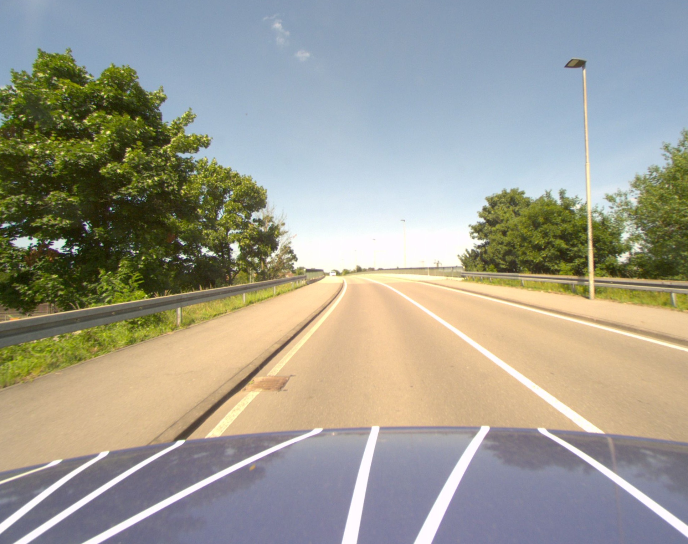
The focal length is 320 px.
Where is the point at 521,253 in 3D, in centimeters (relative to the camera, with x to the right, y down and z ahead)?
(1059, -110, 1816)

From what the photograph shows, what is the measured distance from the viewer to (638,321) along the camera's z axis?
7005mm

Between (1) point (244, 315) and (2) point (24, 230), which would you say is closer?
(1) point (244, 315)

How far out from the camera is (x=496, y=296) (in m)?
13.4

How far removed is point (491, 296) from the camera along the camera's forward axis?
1359 centimetres

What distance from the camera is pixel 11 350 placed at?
451cm

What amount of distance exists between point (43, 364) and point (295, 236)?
88.7 feet

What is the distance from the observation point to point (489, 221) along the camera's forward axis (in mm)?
25451

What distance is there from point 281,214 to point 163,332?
23.5m

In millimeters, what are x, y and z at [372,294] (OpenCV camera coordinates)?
(1697, 1196, 17748)

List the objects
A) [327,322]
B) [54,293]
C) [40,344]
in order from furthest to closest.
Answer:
[54,293] > [327,322] > [40,344]

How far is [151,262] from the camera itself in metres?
11.9

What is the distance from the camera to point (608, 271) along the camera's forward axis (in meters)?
15.9

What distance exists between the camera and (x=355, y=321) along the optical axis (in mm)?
9357

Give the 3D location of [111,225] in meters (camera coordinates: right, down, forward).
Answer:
(-8.04, -1.63, 12.29)

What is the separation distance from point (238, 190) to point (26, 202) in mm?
10258

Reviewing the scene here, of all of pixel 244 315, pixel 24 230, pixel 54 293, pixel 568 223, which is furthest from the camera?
pixel 568 223

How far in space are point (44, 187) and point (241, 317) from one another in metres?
8.05

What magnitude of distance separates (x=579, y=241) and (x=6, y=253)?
24105 mm

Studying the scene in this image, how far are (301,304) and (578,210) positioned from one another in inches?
675

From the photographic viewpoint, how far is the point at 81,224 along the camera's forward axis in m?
12.3

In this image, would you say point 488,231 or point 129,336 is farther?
point 488,231

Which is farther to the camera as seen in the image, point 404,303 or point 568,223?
point 568,223
